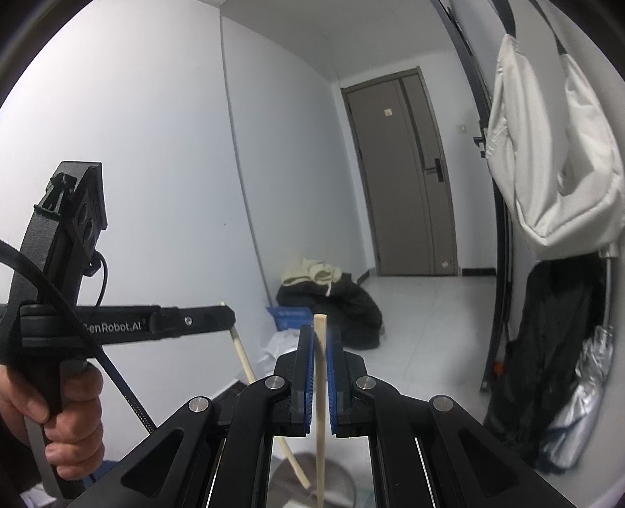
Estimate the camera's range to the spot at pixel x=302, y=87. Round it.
Its depth is about 69 in.

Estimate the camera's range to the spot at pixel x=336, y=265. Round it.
Its depth is about 80 in.

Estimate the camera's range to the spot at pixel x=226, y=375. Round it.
Its depth is about 43 in.

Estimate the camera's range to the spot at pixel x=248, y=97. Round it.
Its depth is about 51 in.

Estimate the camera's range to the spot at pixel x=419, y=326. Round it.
Its depth is about 56 in.

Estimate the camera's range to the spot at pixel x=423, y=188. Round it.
Its depth is about 81 in.

